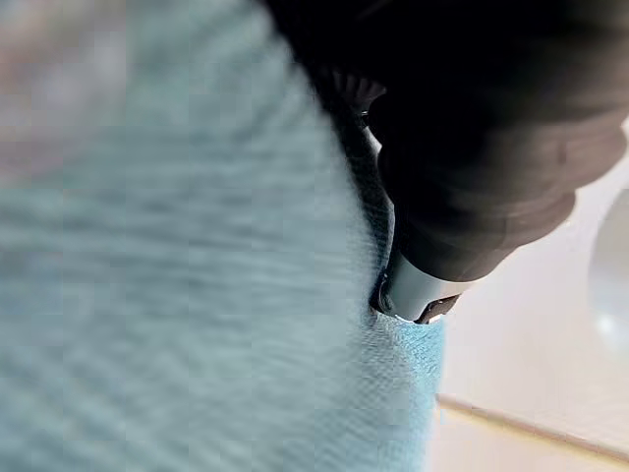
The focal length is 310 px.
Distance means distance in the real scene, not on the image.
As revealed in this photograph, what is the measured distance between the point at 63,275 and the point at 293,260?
3.8cm

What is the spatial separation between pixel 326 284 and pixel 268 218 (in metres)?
0.023

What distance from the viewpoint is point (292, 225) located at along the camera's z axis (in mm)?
64

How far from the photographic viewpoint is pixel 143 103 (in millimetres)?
42

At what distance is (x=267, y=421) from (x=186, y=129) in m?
0.055

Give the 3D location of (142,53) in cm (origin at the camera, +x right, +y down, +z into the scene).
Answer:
(-2.4, -2.7, 4.1)

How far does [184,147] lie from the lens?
0.046 m

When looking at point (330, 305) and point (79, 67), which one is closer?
point (79, 67)

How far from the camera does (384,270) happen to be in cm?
8.8

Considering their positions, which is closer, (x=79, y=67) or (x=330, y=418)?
(x=79, y=67)

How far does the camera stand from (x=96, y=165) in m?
0.039

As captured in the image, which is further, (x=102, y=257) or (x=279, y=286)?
(x=279, y=286)

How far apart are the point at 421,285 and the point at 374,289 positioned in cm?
1.3

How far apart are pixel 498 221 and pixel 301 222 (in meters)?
0.041

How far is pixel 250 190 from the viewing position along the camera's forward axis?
0.056m

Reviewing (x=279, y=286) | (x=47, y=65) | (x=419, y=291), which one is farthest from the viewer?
(x=419, y=291)

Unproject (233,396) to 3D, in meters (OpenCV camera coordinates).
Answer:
(-0.016, 0.026, 0.055)

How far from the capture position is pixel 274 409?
0.062 m

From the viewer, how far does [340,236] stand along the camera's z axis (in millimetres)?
76

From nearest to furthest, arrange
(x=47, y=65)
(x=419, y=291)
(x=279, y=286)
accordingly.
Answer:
1. (x=47, y=65)
2. (x=279, y=286)
3. (x=419, y=291)

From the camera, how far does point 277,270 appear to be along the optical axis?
0.062 metres

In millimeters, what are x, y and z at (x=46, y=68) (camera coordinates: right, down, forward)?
(-31, -21, 34)
